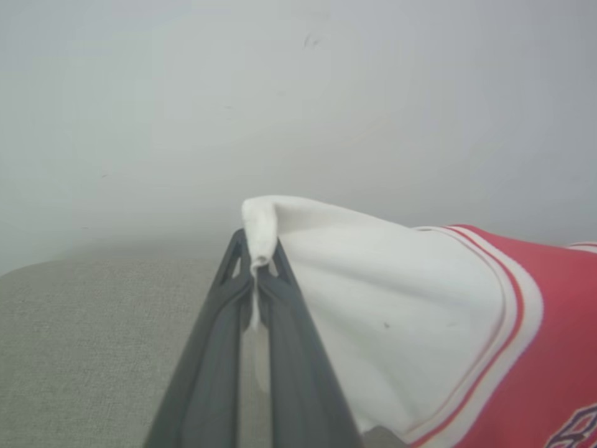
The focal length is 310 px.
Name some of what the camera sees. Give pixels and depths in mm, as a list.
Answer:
- pale wall [272, 94]: 425 mm

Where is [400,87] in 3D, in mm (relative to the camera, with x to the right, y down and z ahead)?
(146, -197, 443)

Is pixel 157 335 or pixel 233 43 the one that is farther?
pixel 233 43

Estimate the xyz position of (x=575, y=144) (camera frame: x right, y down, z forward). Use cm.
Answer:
(47.6, -13.6, 53.9)

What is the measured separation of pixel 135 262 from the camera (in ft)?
1.271

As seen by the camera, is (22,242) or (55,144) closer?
(55,144)

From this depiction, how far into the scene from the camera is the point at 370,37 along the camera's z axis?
399 millimetres

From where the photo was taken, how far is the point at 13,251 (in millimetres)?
536

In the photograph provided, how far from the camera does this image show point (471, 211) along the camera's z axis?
1.964ft

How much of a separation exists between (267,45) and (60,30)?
0.267 metres

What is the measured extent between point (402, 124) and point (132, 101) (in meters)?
0.403

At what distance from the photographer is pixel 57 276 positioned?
356mm

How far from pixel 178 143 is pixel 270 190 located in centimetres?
16.6

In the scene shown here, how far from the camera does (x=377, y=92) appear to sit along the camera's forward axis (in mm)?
443

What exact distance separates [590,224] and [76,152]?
0.988 m

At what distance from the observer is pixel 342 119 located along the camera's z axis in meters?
0.460

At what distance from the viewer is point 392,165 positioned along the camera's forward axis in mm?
517

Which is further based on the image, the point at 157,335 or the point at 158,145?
the point at 158,145
